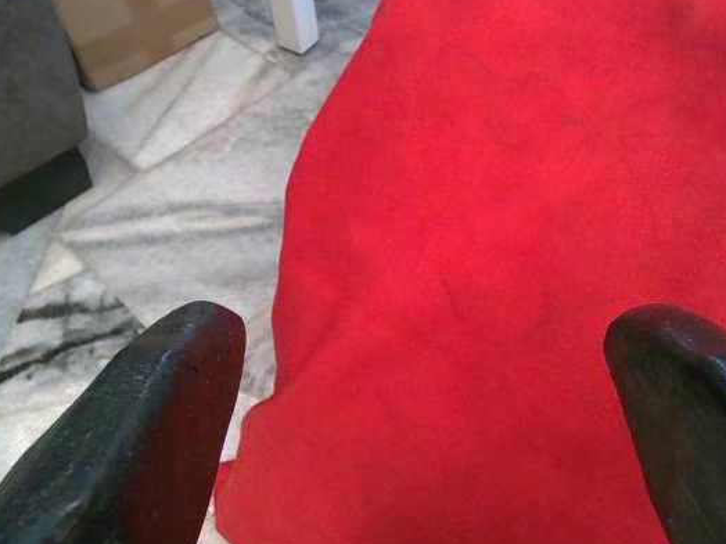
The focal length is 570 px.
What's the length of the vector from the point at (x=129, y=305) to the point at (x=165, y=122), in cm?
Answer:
They're about 30.8 cm apart.
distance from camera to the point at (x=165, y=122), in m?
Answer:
0.845 m, roughly.
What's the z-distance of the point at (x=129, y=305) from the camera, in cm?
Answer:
I'd estimate 67.8 cm.
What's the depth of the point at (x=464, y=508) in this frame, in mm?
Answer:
302 mm from the camera.
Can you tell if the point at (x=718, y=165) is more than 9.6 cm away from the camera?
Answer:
yes
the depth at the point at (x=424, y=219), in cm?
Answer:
I'd estimate 27.9 cm.
